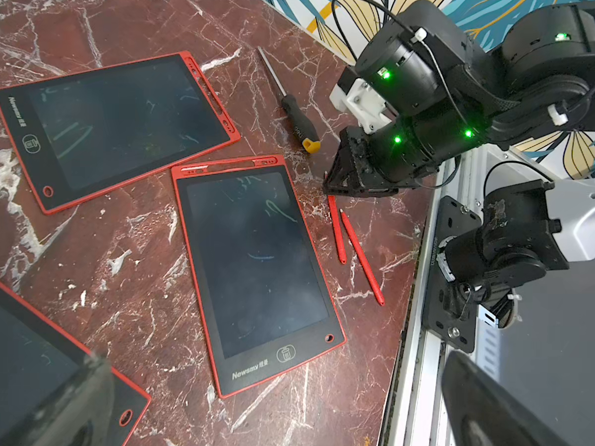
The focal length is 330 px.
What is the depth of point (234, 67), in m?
0.484
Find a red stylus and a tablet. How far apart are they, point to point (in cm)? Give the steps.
Red stylus: at (348, 227), depth ≈ 42.9 cm
Tablet: at (104, 126), depth ≈ 36.9 cm
Offset in the image plane ≈ 30.6 cm
Depth offset = 42.9 − 36.9 = 6.0 cm
Total distance = √(offset in the image plane² + depth offset²) = √(30.6² + 6.0²) = 31.2 cm
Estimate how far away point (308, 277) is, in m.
0.379
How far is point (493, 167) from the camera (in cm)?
59.5
